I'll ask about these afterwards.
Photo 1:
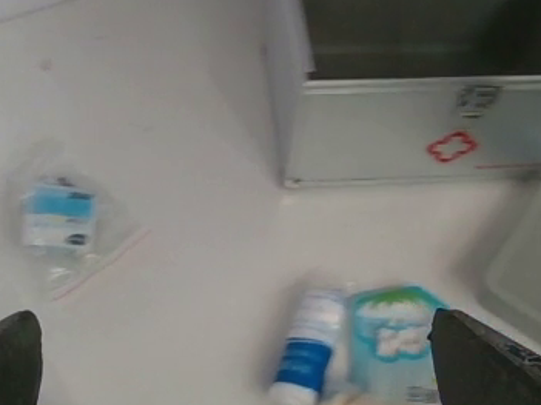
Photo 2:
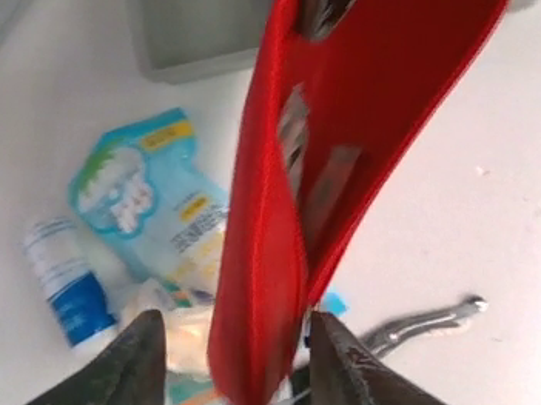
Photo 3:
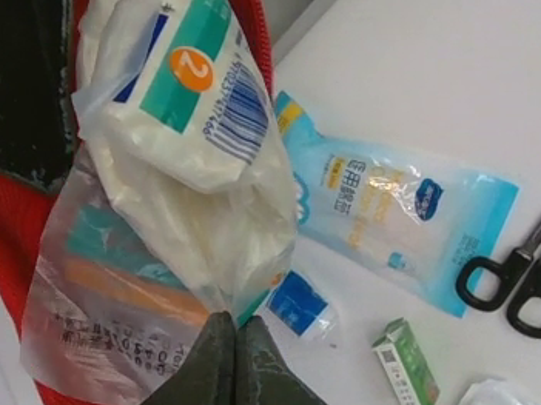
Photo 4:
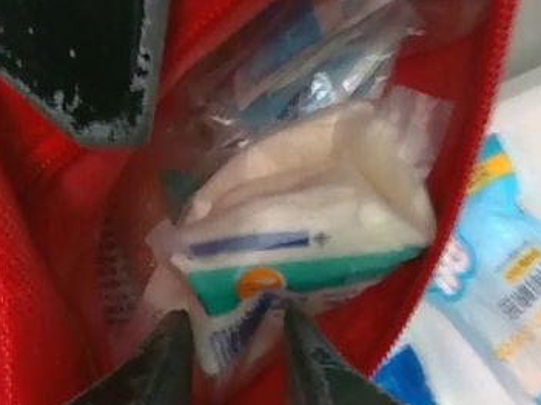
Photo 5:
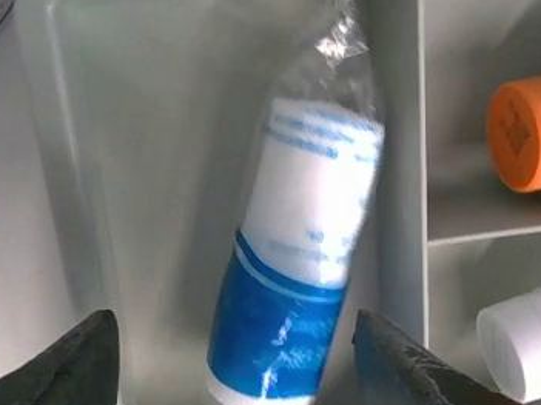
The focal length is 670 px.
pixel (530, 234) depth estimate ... 20.7 cm
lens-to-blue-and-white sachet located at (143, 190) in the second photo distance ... 38.9 cm
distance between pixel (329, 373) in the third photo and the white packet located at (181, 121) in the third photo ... 39.0 cm
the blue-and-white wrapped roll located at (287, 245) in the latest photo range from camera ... 16.1 cm
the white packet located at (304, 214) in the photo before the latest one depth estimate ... 11.8 cm
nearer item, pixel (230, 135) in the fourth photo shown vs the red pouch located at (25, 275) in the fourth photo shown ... the red pouch located at (25, 275) in the fourth photo shown
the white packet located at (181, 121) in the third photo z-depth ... 12.6 cm
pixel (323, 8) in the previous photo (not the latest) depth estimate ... 12.2 cm
